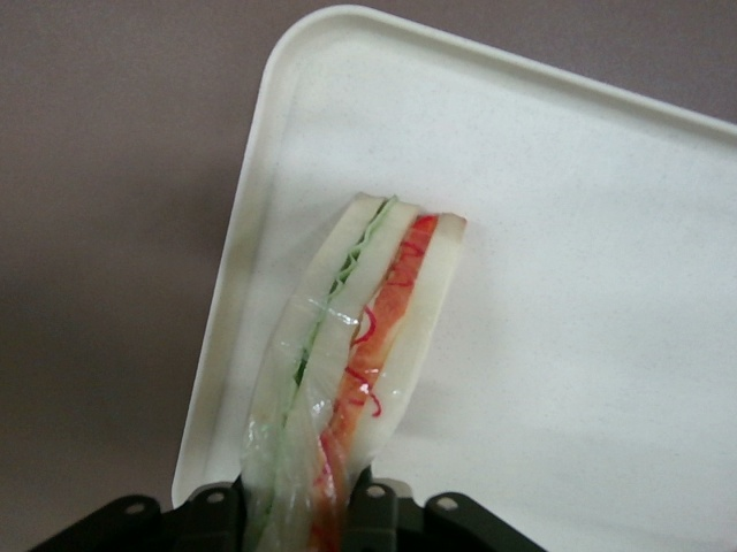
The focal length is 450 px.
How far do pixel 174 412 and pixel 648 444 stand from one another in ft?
0.760

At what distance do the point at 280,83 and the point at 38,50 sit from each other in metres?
0.109

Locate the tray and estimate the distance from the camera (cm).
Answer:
(575, 254), 18.9 cm

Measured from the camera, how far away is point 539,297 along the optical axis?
0.639ft

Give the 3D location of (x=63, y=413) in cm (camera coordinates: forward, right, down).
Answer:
(23.5, -16.3, 7.0)

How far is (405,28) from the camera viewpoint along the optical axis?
0.171 meters

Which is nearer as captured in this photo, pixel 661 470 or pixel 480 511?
pixel 480 511

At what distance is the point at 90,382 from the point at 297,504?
17.2 cm

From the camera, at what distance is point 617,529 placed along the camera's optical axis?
21.8cm

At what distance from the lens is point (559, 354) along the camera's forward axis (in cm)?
20.0

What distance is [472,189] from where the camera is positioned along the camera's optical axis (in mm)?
187

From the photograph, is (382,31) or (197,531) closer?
(197,531)

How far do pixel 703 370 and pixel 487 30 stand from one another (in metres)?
0.172

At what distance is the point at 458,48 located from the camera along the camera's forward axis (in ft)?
0.571

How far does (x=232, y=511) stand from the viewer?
0.106 meters

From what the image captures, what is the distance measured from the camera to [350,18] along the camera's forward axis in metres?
0.172

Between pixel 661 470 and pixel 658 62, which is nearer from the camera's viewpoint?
pixel 658 62

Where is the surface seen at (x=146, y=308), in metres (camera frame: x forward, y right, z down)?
(0.217, -0.109, 0.013)

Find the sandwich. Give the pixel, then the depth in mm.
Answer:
(351, 345), 136 mm
